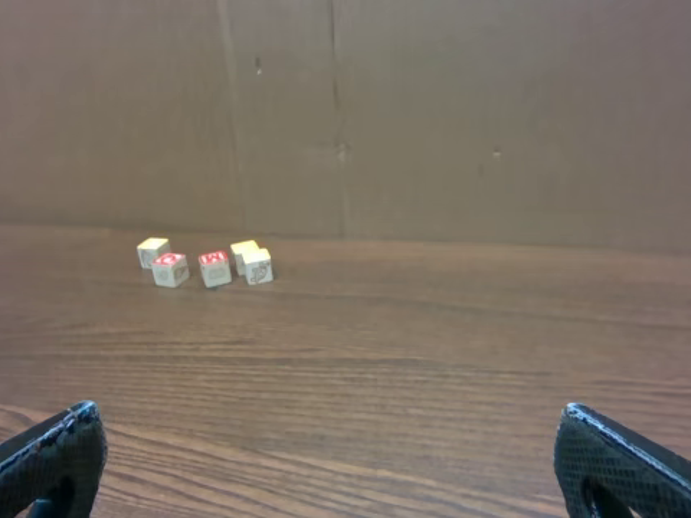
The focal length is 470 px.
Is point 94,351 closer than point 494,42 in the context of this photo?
Yes

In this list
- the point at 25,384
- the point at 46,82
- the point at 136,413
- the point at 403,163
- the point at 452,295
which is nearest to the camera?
the point at 136,413

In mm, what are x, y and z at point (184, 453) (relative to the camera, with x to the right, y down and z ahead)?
(-114, 138, 324)

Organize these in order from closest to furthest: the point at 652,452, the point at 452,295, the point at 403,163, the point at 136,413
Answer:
the point at 652,452 → the point at 136,413 → the point at 452,295 → the point at 403,163

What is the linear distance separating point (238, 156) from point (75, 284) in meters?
0.27

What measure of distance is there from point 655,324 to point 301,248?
40.5cm

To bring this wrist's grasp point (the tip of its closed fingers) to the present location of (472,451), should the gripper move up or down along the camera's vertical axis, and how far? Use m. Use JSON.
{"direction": "down", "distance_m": 0.095}

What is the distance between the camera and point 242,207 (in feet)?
2.23

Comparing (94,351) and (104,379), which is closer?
(104,379)

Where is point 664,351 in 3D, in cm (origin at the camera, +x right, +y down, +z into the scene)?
(26.8, 7.8, 40.1)

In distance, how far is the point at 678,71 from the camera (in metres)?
0.49

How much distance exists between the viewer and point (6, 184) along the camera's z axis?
30.88 inches

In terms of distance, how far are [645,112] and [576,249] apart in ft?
0.55

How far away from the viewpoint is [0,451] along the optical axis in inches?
2.69

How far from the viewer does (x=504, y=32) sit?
509mm

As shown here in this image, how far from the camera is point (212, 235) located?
704 mm

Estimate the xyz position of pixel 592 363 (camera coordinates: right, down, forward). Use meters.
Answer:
(0.203, 0.086, 0.392)

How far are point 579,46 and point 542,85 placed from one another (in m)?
0.05

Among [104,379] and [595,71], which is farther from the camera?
[595,71]

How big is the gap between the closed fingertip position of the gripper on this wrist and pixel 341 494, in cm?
22.7

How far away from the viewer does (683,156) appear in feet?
1.71

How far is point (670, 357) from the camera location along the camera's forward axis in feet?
1.30

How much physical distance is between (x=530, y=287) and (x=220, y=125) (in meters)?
0.44

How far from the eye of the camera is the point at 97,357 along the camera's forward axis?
1.409ft

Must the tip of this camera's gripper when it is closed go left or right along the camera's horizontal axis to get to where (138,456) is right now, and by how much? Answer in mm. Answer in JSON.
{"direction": "left", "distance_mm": 142}

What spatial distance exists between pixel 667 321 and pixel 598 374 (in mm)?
118

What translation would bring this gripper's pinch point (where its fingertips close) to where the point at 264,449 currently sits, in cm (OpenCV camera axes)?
(-5.3, 10.0, 23.1)
